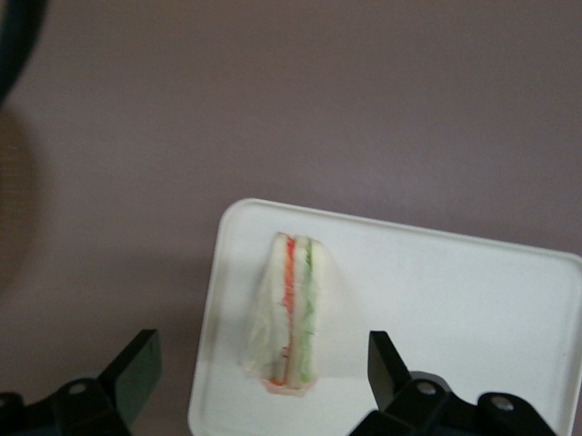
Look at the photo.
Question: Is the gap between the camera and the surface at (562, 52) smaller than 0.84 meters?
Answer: yes

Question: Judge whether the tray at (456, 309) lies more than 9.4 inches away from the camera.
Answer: yes

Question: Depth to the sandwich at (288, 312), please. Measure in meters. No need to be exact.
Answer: Around 0.36 meters.

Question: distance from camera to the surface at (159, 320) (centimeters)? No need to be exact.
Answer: It's 37 centimeters away.

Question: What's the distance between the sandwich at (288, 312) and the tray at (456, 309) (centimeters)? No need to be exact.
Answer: Roughly 17 centimeters.

